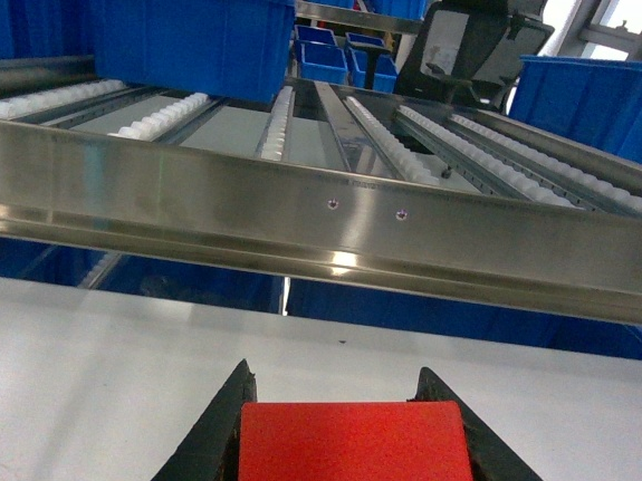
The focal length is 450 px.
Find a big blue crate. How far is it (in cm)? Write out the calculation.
Pixel: (213, 47)
Opposite edges: (95, 50), (287, 50)
Apparent size = 287 - 95 = 192 px
True size ≈ 33.6 cm
Distance = focal length × true size / apparent size = 450 × 33.6 / 192 = 78.8 cm
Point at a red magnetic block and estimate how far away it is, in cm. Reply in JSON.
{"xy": [331, 469], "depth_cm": 6.5}
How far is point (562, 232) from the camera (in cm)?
37.1
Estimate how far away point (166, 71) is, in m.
0.795
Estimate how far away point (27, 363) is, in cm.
38.2
